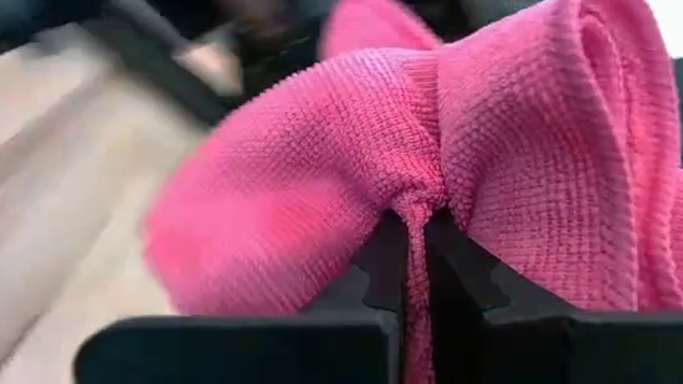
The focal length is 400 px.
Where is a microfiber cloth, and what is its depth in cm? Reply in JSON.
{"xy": [509, 124], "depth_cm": 8.7}
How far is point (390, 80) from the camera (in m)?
0.100
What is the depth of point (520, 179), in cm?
8.9
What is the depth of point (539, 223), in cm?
8.7
